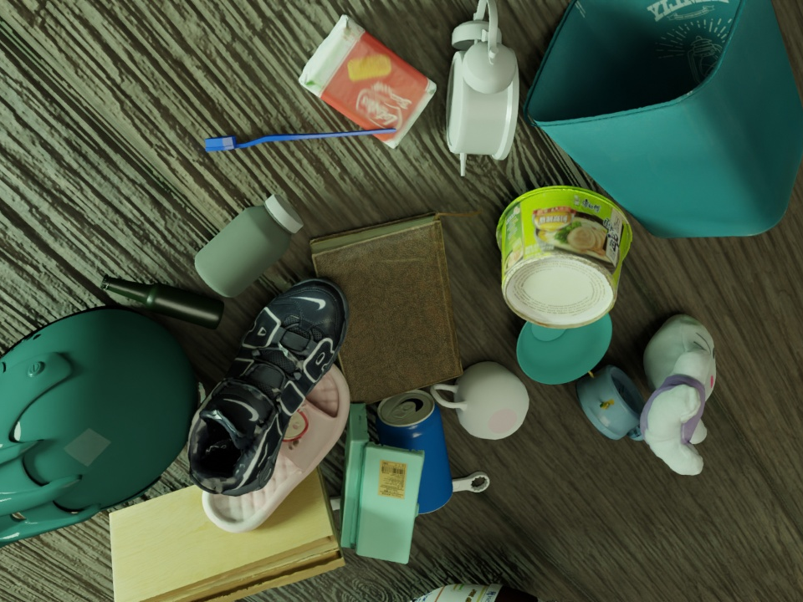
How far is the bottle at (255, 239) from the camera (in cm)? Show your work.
Edges: (205, 283), (291, 205)
Real span ≈ 11.8 cm
Span in the image = √((291 - 205)² + (283 - 205)²) = 116 px
Focal length ≈ 770 px
Depth = focal length · real span / span in the image = 770 · 11.8 / 116 = 78.3 cm
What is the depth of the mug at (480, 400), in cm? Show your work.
Edges: (430, 387), (529, 405)
Real span ≈ 12.2 cm
Span in the image = √((529 - 430)² + (405 - 387)²) = 101 px
Depth = focal length · real span / span in the image = 770 · 12.2 / 101 = 93.0 cm
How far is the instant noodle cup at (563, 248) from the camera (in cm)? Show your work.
Edges: (561, 185), (561, 329)
Real span ≈ 15.4 cm
Span in the image = 329 - 185 = 144 px
Depth = focal length · real span / span in the image = 770 · 15.4 / 144 = 82.3 cm
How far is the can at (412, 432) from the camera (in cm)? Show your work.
Edges: (403, 392), (424, 513)
Real span ≈ 15.2 cm
Span in the image = √((424 - 403)² + (513 - 392)²) = 123 px
Depth = focal length · real span / span in the image = 770 · 15.2 / 123 = 95.2 cm
